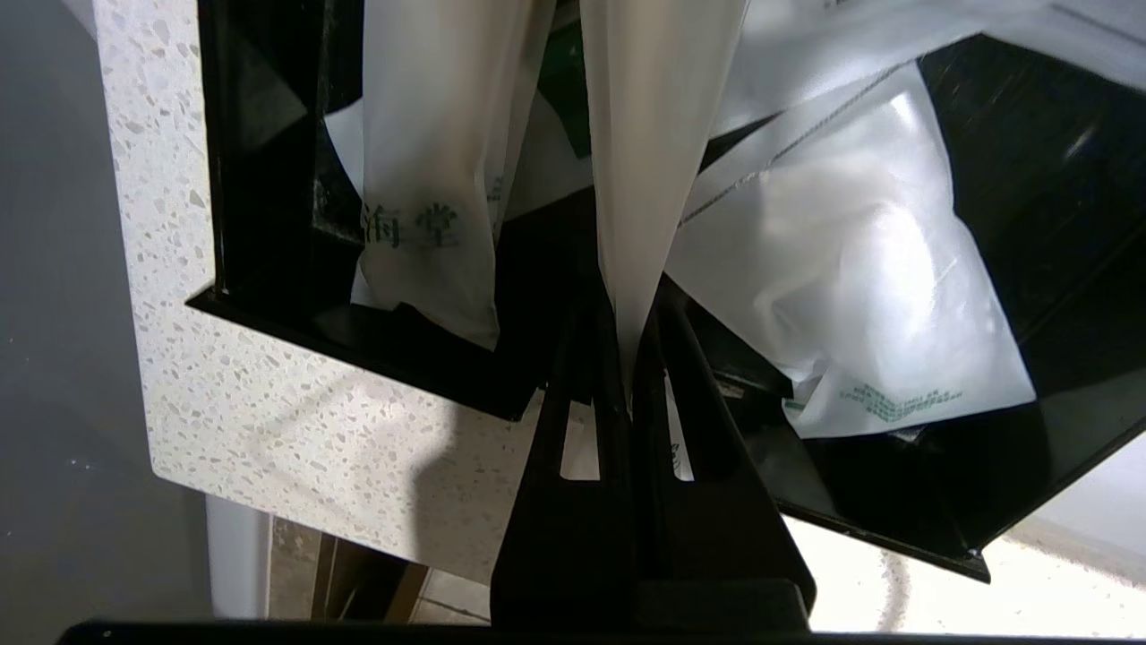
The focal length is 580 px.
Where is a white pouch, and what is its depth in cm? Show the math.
Location: (825, 258)
Opposite edges: (720, 321), (968, 232)
Span in the image = √((968 - 720)² + (321 - 232)²) = 263 px
Real span ≈ 5.7 cm
Distance from the camera = focal length · real span / span in the image = 580 · 5.7 / 263 = 12.6 cm
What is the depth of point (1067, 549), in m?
0.216
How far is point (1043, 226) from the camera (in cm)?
13.8
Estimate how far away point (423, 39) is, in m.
0.109
